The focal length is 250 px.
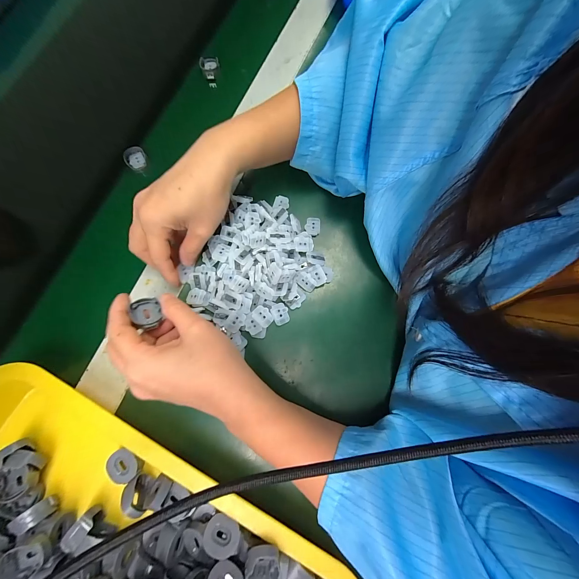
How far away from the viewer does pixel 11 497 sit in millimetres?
207

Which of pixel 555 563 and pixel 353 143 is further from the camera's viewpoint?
pixel 353 143

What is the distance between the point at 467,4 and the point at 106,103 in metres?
0.893

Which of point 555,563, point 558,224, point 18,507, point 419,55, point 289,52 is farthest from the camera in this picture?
point 289,52

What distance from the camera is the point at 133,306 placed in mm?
217

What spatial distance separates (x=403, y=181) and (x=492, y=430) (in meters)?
0.197

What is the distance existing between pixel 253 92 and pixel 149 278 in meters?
0.272

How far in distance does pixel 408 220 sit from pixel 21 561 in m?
0.428

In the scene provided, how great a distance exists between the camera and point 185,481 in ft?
0.665

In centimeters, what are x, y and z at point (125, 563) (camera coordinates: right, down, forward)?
(-13.2, 22.0, 20.0)

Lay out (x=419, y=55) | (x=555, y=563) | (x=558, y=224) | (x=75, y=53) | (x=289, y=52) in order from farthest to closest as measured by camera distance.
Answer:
1. (x=75, y=53)
2. (x=289, y=52)
3. (x=419, y=55)
4. (x=558, y=224)
5. (x=555, y=563)

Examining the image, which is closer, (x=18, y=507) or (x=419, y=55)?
(x=419, y=55)

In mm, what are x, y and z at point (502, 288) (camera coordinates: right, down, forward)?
(139, -1, 163)

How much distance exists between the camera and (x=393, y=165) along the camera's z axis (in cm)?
21.5

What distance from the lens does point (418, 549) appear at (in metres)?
0.162

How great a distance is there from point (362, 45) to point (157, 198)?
0.211 metres

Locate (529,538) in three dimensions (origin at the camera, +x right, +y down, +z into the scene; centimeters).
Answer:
(12.4, 12.9, 12.9)

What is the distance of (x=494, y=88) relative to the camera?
5.57 inches

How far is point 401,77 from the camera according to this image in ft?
0.657

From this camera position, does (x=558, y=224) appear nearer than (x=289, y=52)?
Yes

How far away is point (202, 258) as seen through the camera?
0.904ft

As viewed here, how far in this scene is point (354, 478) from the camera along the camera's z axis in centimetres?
17.3

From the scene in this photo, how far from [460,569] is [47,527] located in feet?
0.998
